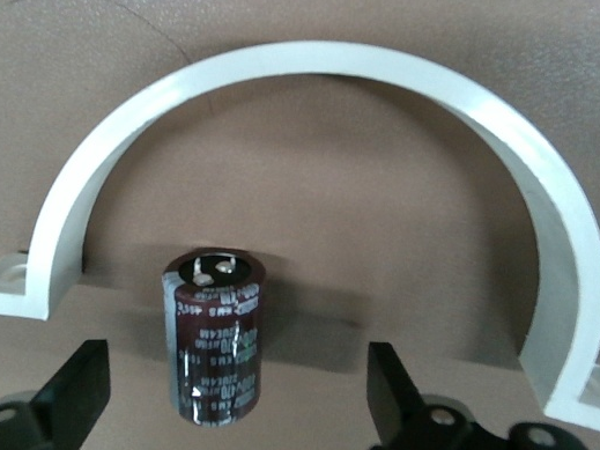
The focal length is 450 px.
Operator: Which way would a fan aimed from the white curved clamp at the capacitor push the air, left or right as seen by the camera?
Robot: Left
Operator: Suppose the picture is shown in a mirror. Does the white curved clamp then appear on the right?
Robot: No
Operator: To drag a selection box from the center of the white curved clamp to the center of the capacitor in top-origin pixel coordinates, would the y displacement be negative or positive?
Robot: Negative
